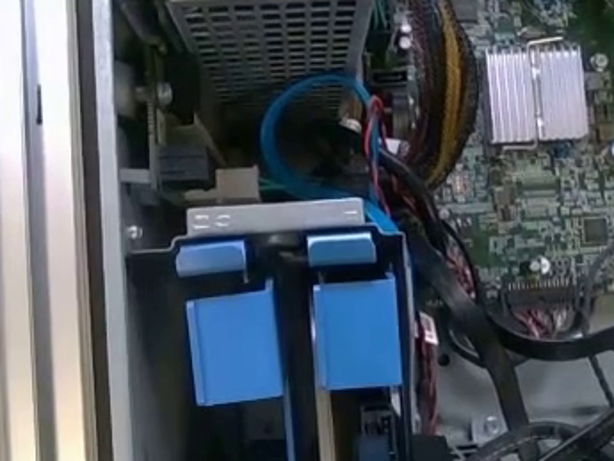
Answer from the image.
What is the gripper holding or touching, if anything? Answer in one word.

Nothing

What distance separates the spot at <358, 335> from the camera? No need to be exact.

7 inches

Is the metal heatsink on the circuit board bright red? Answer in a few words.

No, it's silver.

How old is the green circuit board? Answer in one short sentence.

The photo can't show how old the circuit board is.

